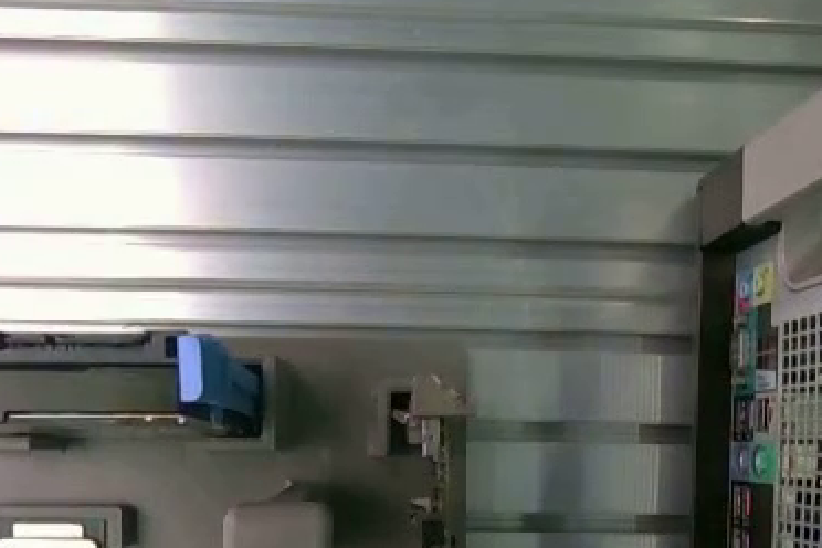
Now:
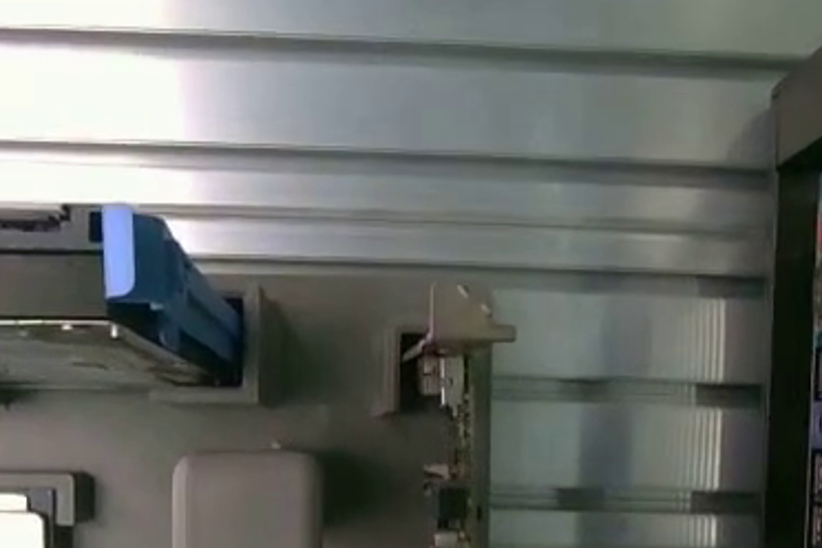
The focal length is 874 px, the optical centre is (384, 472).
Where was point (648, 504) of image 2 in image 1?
[599, 525]
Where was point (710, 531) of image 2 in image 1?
[651, 547]
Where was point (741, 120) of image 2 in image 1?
[673, 205]
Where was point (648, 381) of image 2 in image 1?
[598, 423]
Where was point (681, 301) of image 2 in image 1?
[626, 356]
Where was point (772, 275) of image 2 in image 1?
[697, 337]
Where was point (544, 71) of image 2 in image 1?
[509, 166]
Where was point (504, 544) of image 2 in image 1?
out of view
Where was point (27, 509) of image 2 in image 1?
[83, 536]
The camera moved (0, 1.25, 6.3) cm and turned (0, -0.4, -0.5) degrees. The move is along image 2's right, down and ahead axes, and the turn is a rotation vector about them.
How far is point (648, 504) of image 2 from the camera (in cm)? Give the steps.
Same point in image 1: (599, 525)
Lens distortion: small
Corrected for the turn = (599, 525) rotated by (0, 0.4, 0.5) degrees = (605, 527)
Disparity in x = 605 - 648 = -43 px
Pixels from centre = 605 - 384 = 221 px
Depth = (focal length * move right - pixels from centre * move ahead) / disparity = (874 * 0 - 221 * 6.3) / (-43) = (0 - 1392.3) / (-43) = -1392.3 / (-43) = 32.4 cm
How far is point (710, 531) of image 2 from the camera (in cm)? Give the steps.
Same point in image 1: (651, 547)
Lens distortion: small
Corrected for the turn = (651, 547) rotated by (0, 0.4, 0.5) degrees = (657, 550)
Disparity in x = 657 - 710 = -53 px
Pixels from centre = 657 - 384 = 273 px
Depth = (focal length * move right - pixels from centre * move ahead) / disparity = (874 * 0 - 273 * 6.3) / (-53) = (0 - 1719.9) / (-53) = -1719.9 / (-53) = 32.5 cm
